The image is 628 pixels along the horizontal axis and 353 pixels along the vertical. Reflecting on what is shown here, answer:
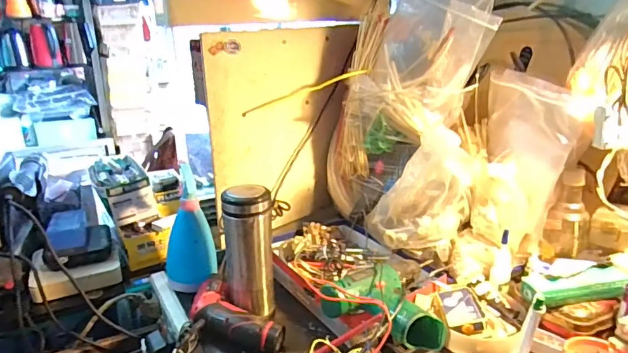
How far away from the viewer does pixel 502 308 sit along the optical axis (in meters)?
0.653

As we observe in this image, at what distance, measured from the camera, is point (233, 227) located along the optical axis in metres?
0.640

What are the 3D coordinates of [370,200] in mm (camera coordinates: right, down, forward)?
(111, 47, 894)

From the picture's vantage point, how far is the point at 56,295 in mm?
716

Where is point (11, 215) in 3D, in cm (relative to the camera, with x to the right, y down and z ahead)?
(-49.6, 6.3, 72.4)

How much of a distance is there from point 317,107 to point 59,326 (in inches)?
23.65

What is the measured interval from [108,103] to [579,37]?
253.5cm

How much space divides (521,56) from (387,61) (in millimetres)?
245

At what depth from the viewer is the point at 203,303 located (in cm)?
64.8

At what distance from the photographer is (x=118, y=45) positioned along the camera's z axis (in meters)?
2.640

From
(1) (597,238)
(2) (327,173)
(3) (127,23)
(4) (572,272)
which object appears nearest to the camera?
(4) (572,272)

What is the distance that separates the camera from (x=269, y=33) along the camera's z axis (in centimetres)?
80.5

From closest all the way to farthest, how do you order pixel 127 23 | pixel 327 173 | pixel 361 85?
pixel 361 85
pixel 327 173
pixel 127 23

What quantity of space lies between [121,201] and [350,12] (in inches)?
23.84

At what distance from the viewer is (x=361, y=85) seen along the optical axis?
0.828m

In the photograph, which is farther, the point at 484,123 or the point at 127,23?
the point at 127,23

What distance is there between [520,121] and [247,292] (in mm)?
518

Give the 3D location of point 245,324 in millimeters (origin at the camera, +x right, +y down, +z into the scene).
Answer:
(-95, 203, 616)

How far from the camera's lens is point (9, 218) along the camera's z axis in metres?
0.720

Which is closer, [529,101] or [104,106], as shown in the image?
[529,101]

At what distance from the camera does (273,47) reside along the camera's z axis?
819 millimetres

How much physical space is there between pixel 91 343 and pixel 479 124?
0.761 meters

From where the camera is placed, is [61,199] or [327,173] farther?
[327,173]
